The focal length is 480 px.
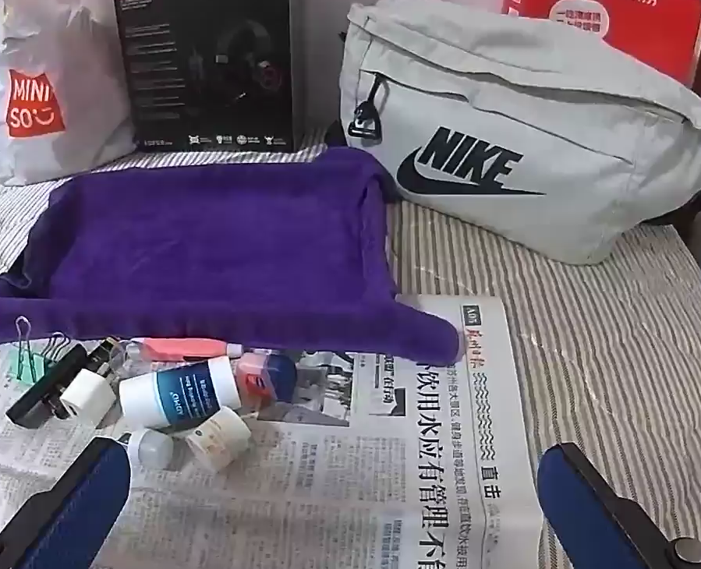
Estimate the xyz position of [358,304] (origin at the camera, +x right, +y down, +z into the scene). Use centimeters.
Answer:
(0.5, 1.4, 32.8)

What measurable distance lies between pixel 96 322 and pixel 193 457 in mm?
137

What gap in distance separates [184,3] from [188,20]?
0.022 metres

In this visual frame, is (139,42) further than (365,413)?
Yes

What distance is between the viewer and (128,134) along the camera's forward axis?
0.567 meters

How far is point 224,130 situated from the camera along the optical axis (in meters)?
0.560

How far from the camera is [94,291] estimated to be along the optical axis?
382 mm

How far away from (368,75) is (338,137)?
14.5 cm

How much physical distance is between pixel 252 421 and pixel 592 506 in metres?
0.252

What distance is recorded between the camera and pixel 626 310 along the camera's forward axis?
388 mm

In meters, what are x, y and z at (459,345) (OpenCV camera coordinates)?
(0.080, 0.044, 0.344)

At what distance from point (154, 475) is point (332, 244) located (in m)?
0.251

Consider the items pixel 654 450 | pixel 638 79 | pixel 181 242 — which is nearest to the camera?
pixel 654 450

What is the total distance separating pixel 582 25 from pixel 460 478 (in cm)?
47.0

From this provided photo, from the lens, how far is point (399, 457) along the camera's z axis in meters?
0.282

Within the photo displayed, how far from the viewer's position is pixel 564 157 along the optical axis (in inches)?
14.79

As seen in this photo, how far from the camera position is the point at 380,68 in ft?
1.434

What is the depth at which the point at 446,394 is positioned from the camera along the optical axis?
31.6 cm

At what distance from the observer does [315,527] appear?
243 millimetres

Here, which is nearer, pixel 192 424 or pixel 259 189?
pixel 192 424

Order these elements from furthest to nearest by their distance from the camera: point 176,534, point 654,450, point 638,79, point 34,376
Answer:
point 638,79
point 34,376
point 654,450
point 176,534

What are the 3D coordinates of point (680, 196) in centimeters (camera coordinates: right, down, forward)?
(31.6, -8.7, 37.7)

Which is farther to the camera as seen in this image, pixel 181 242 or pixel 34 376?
pixel 181 242
